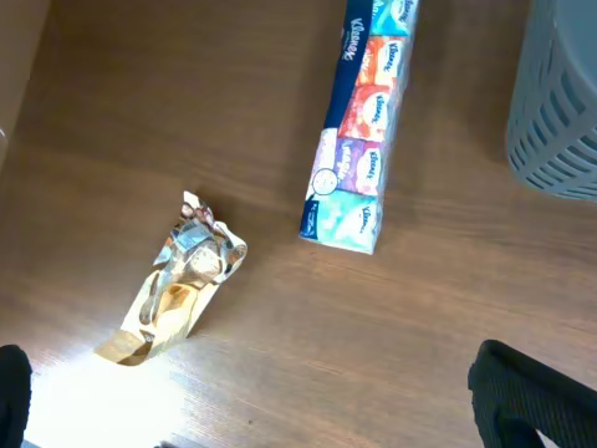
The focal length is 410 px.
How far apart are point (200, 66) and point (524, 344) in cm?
48.6

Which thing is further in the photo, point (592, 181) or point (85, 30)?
point (85, 30)

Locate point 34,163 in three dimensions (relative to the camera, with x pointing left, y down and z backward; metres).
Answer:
(0.385, -0.088, -0.559)

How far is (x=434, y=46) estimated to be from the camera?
1.507 feet

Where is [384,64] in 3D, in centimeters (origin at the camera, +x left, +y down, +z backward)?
(-8.5, -15.8, -40.5)

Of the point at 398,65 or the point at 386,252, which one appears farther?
the point at 386,252

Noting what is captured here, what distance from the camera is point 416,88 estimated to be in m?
0.457

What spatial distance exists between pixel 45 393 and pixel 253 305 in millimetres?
310

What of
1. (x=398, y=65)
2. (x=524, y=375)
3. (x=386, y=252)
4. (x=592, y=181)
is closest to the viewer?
(x=524, y=375)

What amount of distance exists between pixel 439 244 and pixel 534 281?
0.093 metres

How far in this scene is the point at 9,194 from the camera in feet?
1.843

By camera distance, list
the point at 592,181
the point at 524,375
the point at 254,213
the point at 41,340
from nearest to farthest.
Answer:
the point at 524,375
the point at 592,181
the point at 254,213
the point at 41,340

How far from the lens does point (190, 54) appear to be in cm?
52.6

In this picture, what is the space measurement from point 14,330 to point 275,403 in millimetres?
380

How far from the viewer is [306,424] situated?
1.415 feet

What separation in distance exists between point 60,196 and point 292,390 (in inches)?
16.02

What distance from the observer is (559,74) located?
8.52 inches

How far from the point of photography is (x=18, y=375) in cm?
8.7

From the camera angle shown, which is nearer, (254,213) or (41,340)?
(254,213)

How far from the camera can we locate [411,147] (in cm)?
44.9

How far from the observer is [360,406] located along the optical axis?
1.388 feet

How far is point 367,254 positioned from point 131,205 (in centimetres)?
30.7

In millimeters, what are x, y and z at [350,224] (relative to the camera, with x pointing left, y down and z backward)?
(-48, 1, -391)
